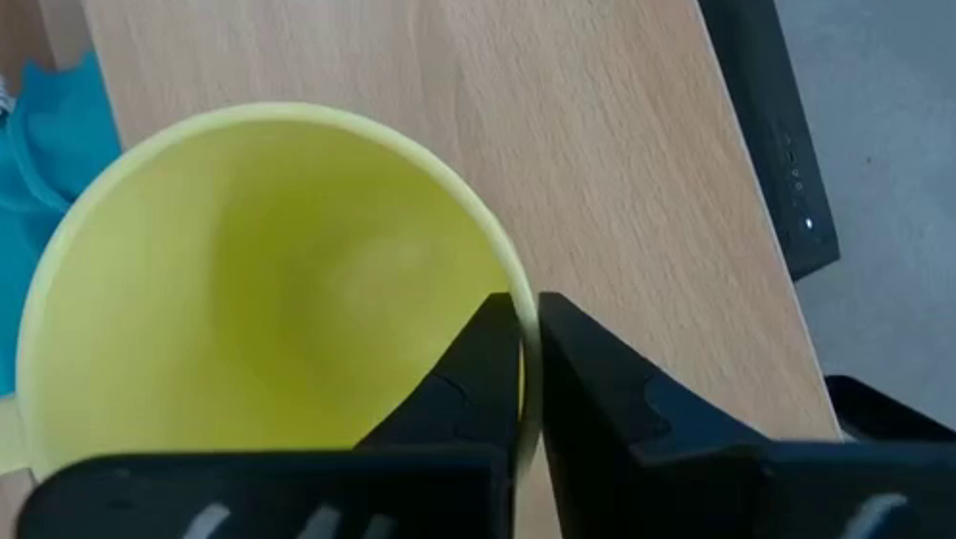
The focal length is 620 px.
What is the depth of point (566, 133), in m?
0.198
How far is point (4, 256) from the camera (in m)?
0.366
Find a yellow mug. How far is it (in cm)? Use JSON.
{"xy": [277, 258], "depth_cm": 13.6}
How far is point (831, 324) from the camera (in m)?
1.054
